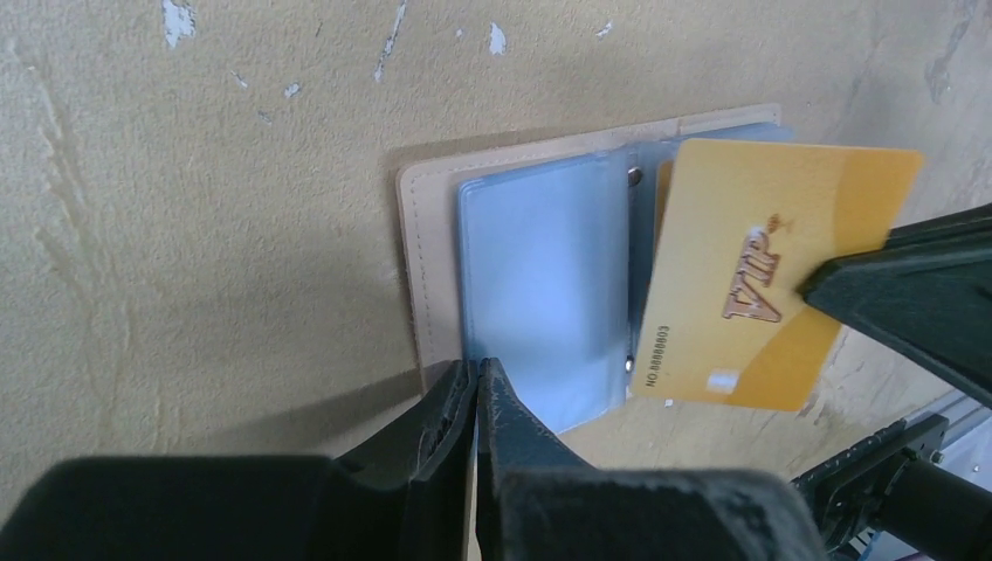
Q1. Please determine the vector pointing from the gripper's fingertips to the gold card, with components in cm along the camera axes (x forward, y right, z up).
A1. (-2.5, 7.5, 4.4)

